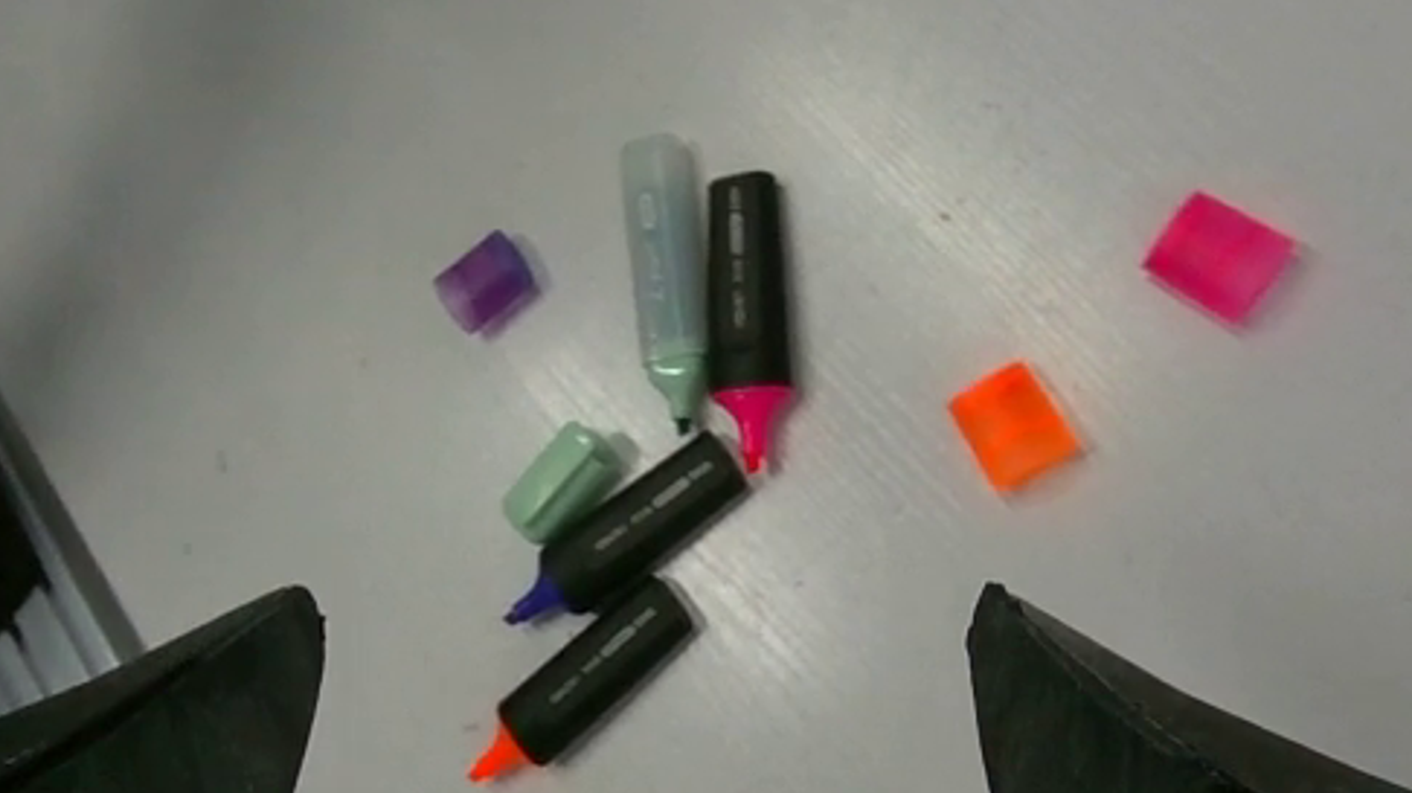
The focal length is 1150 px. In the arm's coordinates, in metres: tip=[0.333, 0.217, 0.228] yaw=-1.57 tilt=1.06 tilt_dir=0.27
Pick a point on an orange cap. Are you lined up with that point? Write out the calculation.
Orange cap: pixel (1015, 428)
Spot straight below the gripper: (971, 620)
Gap right in the picture ≈ 0.017 m
Gap up in the picture ≈ 0.056 m
Picture right, in the arm's axes = (cos(yaw), sin(yaw)) = (cos(-1.57), sin(-1.57)) = (0.001, -1.000)
Picture up, in the arm's axes = (-sin(yaw), cos(yaw)) = (1.000, 0.001)
Move = gap right * picture right + gap up * picture up = 0.017 * (0.001, -1.000) + 0.056 * (1.000, 0.001) = (0.056, -0.017) m
Goal = tip + move = (0.333, 0.217) + (0.056, -0.017) = (0.389, 0.200) m
Distance to move = sqrt(0.056^2 + (-0.017)^2) = 0.059 m
Lined up (within 0.02 m)? 0.059 >= 0.02, so no
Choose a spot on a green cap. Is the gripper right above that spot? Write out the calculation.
Green cap: pixel (576, 469)
Spot straight below the gripper: (971, 620)
Gap right in the picture ≈ -0.127 m
Gap up in the picture ≈ 0.051 m
Picture right, in the arm's axes = (cos(yaw), sin(yaw)) = (cos(-1.57), sin(-1.57)) = (0.001, -1.000)
Picture up, in the arm's axes = (-sin(yaw), cos(yaw)) = (1.000, 0.001)
Move = gap right * picture right + gap up * picture up = -0.127 * (0.001, -1.000) + 0.051 * (1.000, 0.001) = (0.051, 0.127) m
Goal = tip + move = (0.333, 0.217) + (0.051, 0.127) = (0.384, 0.344) m
Distance to move = sqrt(0.051^2 + 0.127^2) = 0.137 m
Lined up (within 0.02 m)? 0.137 >= 0.02, so no
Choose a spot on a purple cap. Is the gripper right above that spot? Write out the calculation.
Purple cap: pixel (486, 283)
Spot straight below the gripper: (971, 620)
Gap right in the picture ≈ -0.166 m
Gap up in the picture ≈ 0.121 m
Picture right, in the arm's axes = (cos(yaw), sin(yaw)) = (cos(-1.57), sin(-1.57)) = (0.001, -1.000)
Picture up, in the arm's axes = (-sin(yaw), cos(yaw)) = (1.000, 0.001)
Move = gap right * picture right + gap up * picture up = -0.166 * (0.001, -1.000) + 0.121 * (1.000, 0.001) = (0.121, 0.166) m
Goal = tip + move = (0.333, 0.217) + (0.121, 0.166) = (0.454, 0.383) m
Distance to move = sqrt(0.121^2 + 0.166^2) = 0.205 m
Lined up (within 0.02 m)? 0.205 >= 0.02, so no
